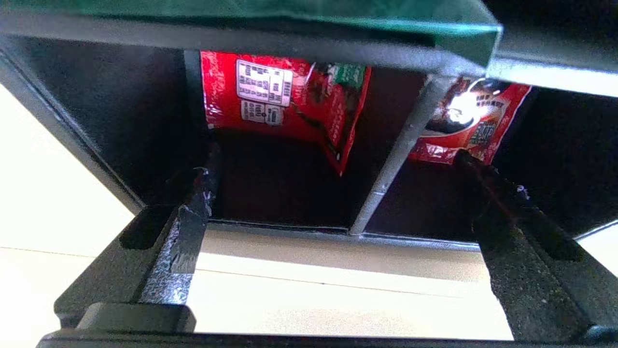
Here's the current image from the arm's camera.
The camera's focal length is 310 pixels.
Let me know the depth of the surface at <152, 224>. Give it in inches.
It's 3.2 inches away.

